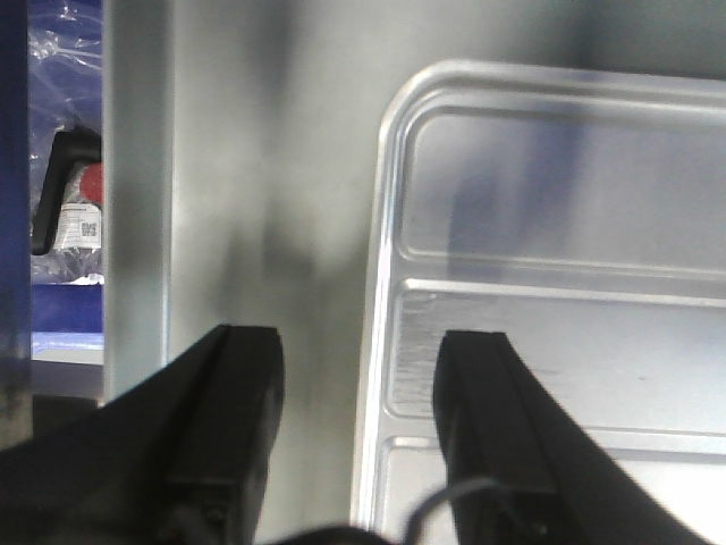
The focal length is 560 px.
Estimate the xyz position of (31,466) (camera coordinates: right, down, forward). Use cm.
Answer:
(-3.7, 2.6, 6.6)

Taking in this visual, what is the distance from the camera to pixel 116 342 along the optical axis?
0.152 meters

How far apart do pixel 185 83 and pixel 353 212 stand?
5.5 centimetres

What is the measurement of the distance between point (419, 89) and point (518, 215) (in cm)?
4.2

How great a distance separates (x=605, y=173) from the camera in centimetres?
14.8

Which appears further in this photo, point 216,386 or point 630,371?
point 630,371

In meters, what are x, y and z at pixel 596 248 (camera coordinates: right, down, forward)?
(0.066, 0.000, 0.151)

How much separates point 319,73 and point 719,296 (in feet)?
0.406

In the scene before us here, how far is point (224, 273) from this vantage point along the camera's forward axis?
156mm

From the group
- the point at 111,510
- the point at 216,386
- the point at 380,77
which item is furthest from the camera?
the point at 380,77

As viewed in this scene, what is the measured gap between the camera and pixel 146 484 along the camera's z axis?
2.73 inches

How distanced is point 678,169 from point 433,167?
0.064m

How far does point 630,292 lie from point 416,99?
7.8 centimetres

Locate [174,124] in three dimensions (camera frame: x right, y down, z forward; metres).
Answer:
(-0.046, -0.033, 0.149)

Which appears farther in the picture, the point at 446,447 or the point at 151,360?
the point at 151,360

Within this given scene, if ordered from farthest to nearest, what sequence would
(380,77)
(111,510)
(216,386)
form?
(380,77) → (216,386) → (111,510)

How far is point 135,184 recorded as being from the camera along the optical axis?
14.9 centimetres

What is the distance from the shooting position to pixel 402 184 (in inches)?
5.84

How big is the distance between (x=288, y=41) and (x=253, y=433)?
0.100 meters

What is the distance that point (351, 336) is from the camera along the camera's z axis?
6.22 inches

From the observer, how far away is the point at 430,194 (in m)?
0.149

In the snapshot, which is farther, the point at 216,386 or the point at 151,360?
the point at 151,360

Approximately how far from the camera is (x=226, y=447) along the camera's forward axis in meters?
0.081
